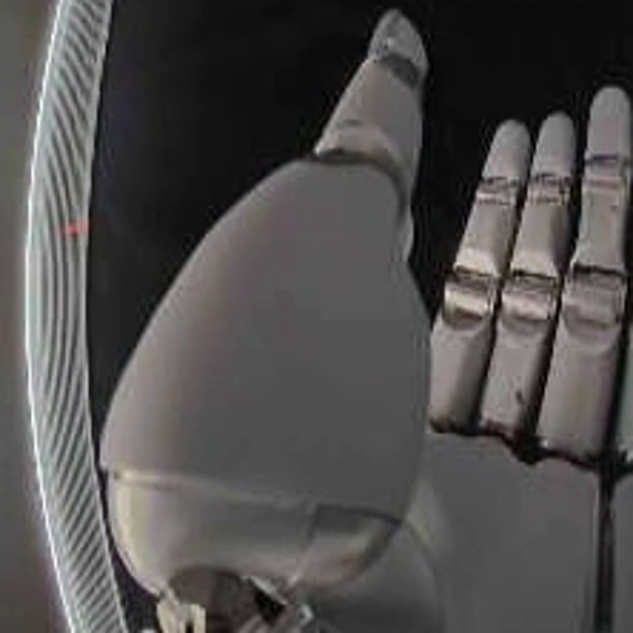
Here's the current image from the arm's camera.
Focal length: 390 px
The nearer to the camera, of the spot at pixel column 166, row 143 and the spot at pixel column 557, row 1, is the spot at pixel column 557, row 1.
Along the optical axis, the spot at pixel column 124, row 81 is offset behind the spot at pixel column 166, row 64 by 15.8 cm.
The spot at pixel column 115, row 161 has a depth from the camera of 116.1 cm.
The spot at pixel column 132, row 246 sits 109.6 cm from the camera.
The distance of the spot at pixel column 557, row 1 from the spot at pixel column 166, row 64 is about 100.6 cm.
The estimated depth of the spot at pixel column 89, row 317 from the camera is 131.4 cm.
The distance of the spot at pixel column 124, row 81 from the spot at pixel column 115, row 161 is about 22.0 cm.
